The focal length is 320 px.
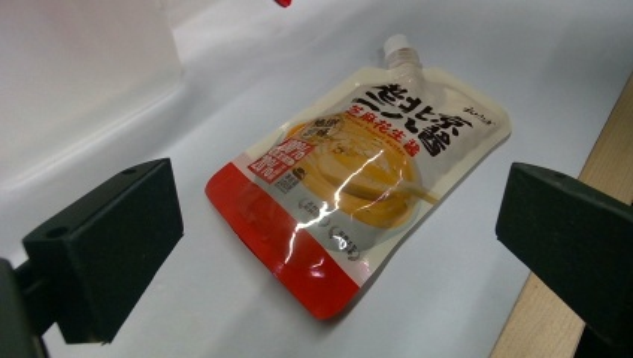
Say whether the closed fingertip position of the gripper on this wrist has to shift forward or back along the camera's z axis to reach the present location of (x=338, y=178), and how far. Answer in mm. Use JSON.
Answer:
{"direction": "forward", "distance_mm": 36}

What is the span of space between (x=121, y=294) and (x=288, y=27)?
0.760 feet

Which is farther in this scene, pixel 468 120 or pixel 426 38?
pixel 426 38

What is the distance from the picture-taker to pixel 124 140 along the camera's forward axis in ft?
0.613

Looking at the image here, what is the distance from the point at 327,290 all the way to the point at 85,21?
0.519ft

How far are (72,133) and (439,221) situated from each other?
19.8 cm

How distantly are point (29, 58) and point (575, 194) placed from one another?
19.8cm

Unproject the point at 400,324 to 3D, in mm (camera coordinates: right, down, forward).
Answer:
(35, 60, 131)

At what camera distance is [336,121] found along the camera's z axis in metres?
0.172

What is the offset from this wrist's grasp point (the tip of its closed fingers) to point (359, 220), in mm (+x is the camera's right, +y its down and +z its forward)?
(8, 11, 28)

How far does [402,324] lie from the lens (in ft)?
0.429

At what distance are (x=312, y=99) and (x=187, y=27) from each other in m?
0.128

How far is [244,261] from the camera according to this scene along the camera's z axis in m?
0.146

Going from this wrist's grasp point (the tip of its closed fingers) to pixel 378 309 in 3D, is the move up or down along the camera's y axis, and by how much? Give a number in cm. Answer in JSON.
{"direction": "down", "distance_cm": 4.8}

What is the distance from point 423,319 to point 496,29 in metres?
0.229

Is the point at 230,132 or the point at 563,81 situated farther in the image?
the point at 563,81

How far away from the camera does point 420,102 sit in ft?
0.623

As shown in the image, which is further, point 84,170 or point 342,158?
point 84,170

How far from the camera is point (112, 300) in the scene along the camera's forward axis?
0.208 ft

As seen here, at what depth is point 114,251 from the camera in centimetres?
6.4

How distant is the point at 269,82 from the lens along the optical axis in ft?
0.703

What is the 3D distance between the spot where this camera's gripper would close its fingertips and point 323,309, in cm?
4.6

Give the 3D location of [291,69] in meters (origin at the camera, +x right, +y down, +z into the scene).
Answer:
(-0.016, -0.075, 0.221)

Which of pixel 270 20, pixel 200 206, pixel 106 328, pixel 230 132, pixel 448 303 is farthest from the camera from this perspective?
pixel 270 20

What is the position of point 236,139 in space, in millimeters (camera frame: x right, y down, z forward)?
(-45, -22, 187)

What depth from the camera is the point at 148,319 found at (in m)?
0.132

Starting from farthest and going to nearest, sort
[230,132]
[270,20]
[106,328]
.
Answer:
[270,20], [230,132], [106,328]
